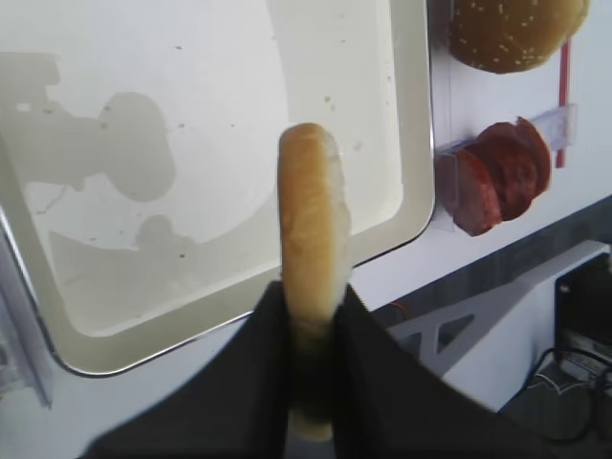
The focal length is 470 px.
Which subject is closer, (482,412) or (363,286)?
(482,412)

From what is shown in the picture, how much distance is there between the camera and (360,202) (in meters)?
0.34

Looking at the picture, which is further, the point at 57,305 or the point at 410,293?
the point at 410,293

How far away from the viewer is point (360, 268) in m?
0.35

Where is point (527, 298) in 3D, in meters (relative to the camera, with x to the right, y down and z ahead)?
(0.209, 0.087, 0.448)

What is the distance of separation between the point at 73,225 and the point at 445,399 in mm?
225

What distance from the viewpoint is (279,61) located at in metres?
0.28

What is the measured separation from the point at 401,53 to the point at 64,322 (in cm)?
25.9

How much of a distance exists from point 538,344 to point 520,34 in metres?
0.33

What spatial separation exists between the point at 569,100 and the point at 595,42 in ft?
0.19

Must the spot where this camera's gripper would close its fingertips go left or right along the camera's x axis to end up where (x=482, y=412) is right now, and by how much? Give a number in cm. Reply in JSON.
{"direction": "right", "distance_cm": 2.2}

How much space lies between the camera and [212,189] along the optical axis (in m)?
0.28

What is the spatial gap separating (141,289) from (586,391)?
0.46 m

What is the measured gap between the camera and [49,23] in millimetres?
217

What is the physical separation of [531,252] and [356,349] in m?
0.43

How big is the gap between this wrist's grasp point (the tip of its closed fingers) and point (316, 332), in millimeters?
19

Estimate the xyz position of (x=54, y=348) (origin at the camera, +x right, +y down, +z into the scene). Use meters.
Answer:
(-0.123, 0.069, 0.230)

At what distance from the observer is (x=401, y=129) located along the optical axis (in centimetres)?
33.5

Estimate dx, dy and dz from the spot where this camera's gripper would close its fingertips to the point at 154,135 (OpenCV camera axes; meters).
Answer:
(-0.083, -0.066, 0.130)

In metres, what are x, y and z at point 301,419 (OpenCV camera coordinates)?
(-0.001, 0.050, 0.111)

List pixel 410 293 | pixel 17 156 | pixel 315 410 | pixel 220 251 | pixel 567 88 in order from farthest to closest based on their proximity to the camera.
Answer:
pixel 567 88 → pixel 410 293 → pixel 220 251 → pixel 17 156 → pixel 315 410

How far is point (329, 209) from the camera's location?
0.320ft

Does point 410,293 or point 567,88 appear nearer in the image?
point 410,293

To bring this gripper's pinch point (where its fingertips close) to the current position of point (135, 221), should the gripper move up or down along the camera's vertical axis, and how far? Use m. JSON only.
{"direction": "up", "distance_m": 0.020}

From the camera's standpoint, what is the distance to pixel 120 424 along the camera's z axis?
0.28 m

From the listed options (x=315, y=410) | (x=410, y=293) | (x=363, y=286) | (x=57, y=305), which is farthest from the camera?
(x=410, y=293)

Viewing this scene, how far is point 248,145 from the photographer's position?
0.28 meters
